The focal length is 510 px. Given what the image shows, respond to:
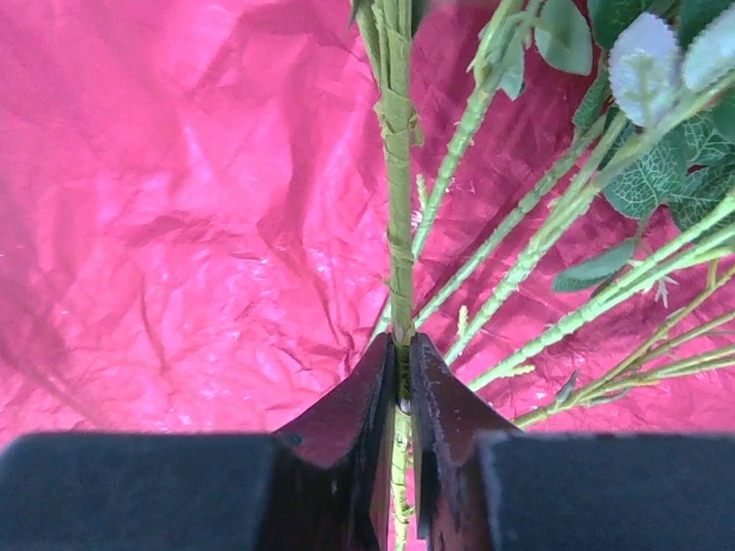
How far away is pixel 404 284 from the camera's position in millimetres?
127

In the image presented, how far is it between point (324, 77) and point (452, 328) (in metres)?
0.121

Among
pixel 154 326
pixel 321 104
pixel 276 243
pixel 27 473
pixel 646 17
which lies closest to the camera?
pixel 27 473

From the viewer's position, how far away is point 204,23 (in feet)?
0.706

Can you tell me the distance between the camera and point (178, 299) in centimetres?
26.6

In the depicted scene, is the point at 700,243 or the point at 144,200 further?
the point at 144,200

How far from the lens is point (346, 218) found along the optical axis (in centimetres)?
23.0

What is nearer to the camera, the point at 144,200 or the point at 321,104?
the point at 321,104

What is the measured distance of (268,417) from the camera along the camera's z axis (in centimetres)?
28.9

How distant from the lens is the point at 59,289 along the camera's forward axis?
280 millimetres

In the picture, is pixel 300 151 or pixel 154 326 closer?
pixel 300 151

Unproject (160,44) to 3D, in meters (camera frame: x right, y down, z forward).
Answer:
(-0.086, -0.096, 0.220)

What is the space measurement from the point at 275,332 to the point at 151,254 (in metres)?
0.071

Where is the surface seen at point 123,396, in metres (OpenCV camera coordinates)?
(-0.141, 0.070, 0.307)

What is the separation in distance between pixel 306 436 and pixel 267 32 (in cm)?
18.3

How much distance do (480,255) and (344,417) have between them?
0.447ft

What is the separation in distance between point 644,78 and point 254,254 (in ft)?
0.588

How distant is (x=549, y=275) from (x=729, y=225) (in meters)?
0.070

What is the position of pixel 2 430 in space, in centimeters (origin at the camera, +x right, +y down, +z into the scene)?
(-23.5, 10.1, 34.6)

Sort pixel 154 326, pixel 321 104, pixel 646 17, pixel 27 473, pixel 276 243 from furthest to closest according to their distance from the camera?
1. pixel 154 326
2. pixel 276 243
3. pixel 321 104
4. pixel 646 17
5. pixel 27 473

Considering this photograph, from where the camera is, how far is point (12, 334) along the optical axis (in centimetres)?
30.6

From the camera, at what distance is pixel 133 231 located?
10.06 inches

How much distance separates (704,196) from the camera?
177mm
